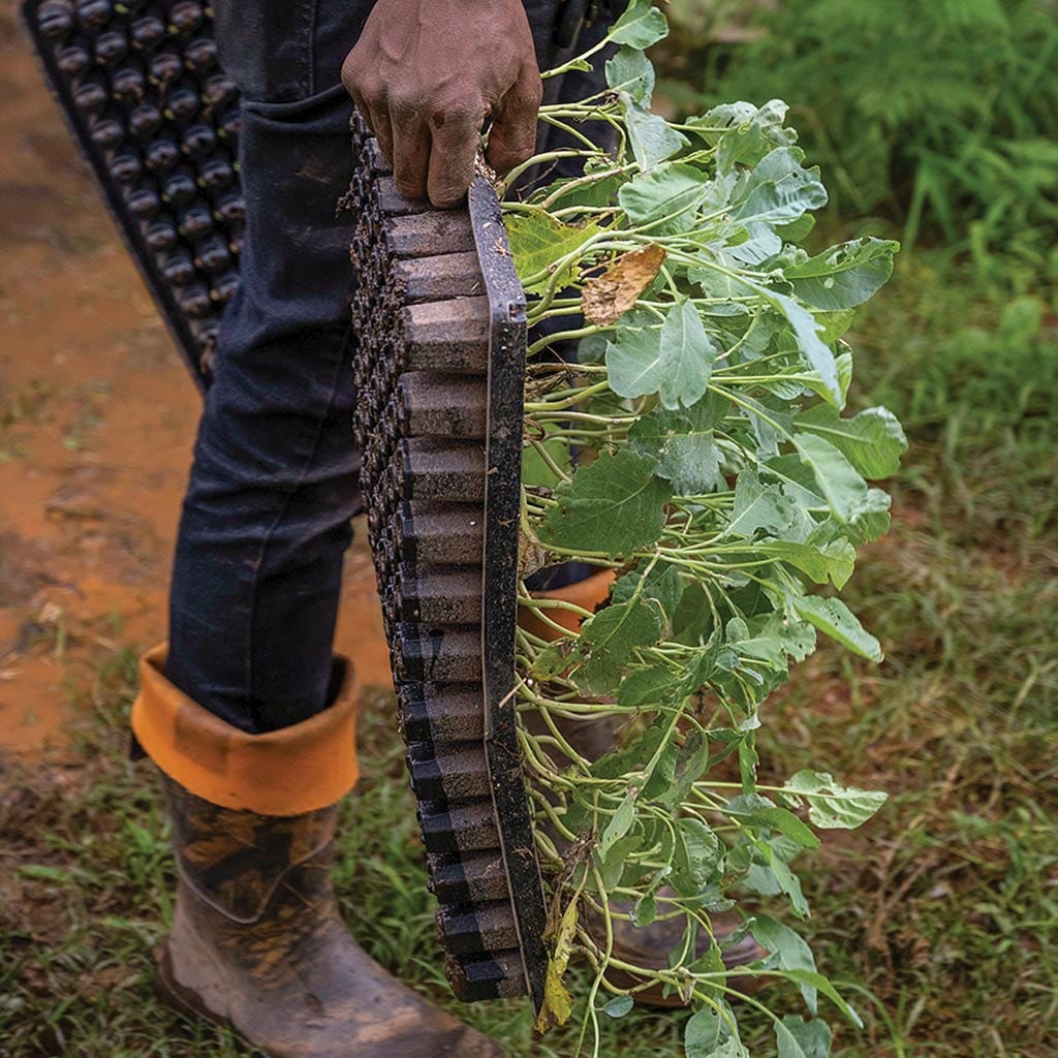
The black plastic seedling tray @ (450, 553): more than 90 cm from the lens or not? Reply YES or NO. YES
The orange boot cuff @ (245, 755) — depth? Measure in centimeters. 172.4 cm
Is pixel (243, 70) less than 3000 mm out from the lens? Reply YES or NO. YES
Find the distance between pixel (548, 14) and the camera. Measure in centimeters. 159.8 cm
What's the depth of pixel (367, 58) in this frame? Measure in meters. 1.453 m
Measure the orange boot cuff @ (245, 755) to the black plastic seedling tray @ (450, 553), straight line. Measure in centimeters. 39.0 cm
